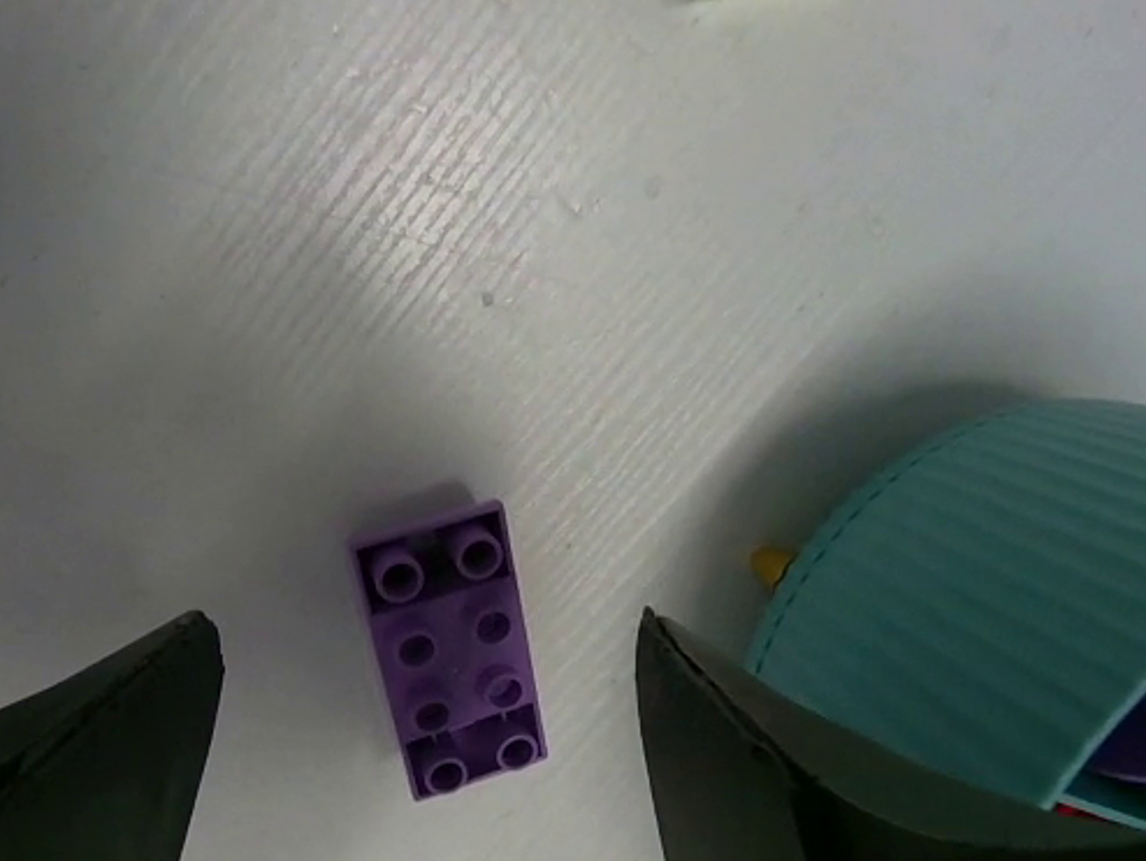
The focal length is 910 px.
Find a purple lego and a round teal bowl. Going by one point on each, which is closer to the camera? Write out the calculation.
Purple lego: at (441, 595), depth ≈ 18.2 cm
Round teal bowl: at (991, 602), depth ≈ 15.7 cm
Compare the depths: 15.7 < 18.2
Closer: round teal bowl
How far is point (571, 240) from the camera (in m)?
0.18
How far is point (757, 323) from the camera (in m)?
0.20
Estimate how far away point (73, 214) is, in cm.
15.7
